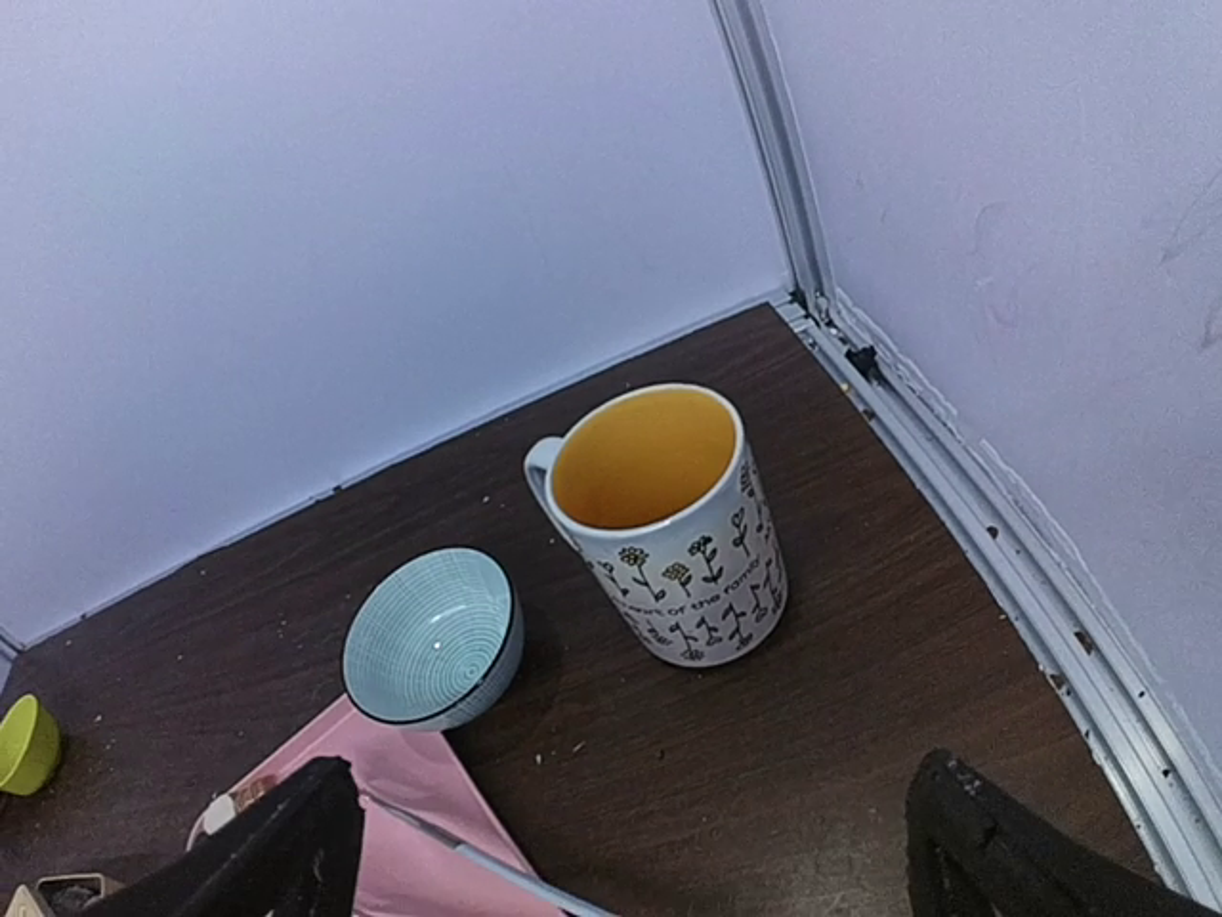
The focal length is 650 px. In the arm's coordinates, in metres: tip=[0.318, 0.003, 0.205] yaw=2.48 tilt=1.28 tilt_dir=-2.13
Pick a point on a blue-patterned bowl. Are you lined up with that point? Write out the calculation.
Blue-patterned bowl: pixel (434, 639)
Going straight down, the gripper lands: below the image
Gap right in the image ≈ -0.186 m
Gap up in the image ≈ 0.172 m
Image right, in the arm's axes = (cos(yaw), sin(yaw)) = (cos(2.48), sin(2.48)) = (-0.789, 0.614)
Image up, in the arm's axes = (-sin(yaw), cos(yaw)) = (-0.614, -0.789)
Move = gap right × image right + gap up × image up = -0.186 × (-0.789, 0.614) + 0.172 × (-0.614, -0.789) = (0.041, -0.250) m
New position = tip + move = (0.318, 0.003) + (0.041, -0.250) = (0.359, -0.247) m
Distance to move = √(0.041² + (-0.250)²) = 0.253 m
Lined up (within 0.02 m)? 0.253 ≥ 0.02, so no
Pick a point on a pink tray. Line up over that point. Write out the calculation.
Pink tray: pixel (413, 877)
Going straight down, the gripper lands: below the image
Gap right in the image ≈ -0.193 m
Gap up in the image ≈ 0.031 m
Image right, in the arm's axes = (cos(yaw), sin(yaw)) = (cos(2.48), sin(2.48)) = (-0.789, 0.614)
Image up, in the arm's axes = (-sin(yaw), cos(yaw)) = (-0.614, -0.789)
Move = gap right × image right + gap up × image up = -0.193 × (-0.789, 0.614) + 0.031 × (-0.614, -0.789) = (0.133, -0.143) m
New position = tip + move = (0.318, 0.003) + (0.133, -0.143) = (0.451, -0.140) m
Distance to move = √(0.133² + (-0.143)²) = 0.195 m
Lined up before moving (within 0.02 m)? 0.195 ≥ 0.02, so no
